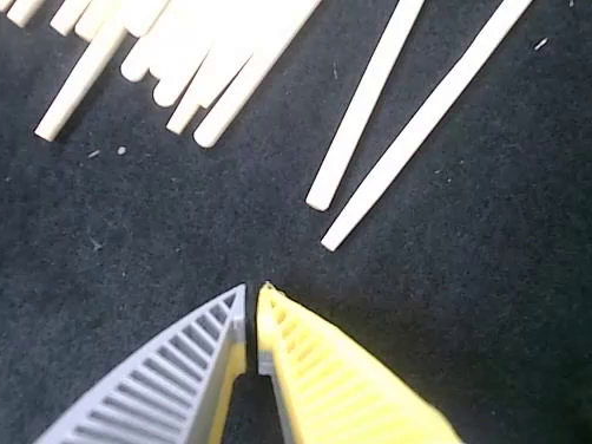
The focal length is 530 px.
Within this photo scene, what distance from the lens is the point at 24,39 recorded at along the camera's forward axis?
0.464 feet

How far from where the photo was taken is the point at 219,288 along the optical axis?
0.133 meters

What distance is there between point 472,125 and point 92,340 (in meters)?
0.109

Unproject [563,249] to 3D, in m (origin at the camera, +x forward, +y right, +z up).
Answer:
(0.135, 0.066, -0.007)

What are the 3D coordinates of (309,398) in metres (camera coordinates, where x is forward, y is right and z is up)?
(0.096, 0.002, -0.032)

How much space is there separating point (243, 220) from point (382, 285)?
38 mm

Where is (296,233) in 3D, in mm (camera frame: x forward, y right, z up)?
(135, 0, -3)

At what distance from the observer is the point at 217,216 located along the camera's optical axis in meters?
0.135

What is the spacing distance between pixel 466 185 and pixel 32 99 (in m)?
0.114

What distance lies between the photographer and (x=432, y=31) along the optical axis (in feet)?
0.465

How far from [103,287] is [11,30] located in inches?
2.91

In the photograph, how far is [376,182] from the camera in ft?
0.447

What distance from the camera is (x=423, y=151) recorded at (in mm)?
138

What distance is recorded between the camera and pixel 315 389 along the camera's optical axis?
0.323 ft

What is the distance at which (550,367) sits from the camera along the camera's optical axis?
0.131m

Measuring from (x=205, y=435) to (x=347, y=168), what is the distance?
7.2cm

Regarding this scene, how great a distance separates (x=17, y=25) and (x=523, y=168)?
0.451ft

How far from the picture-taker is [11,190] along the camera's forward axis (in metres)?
0.136
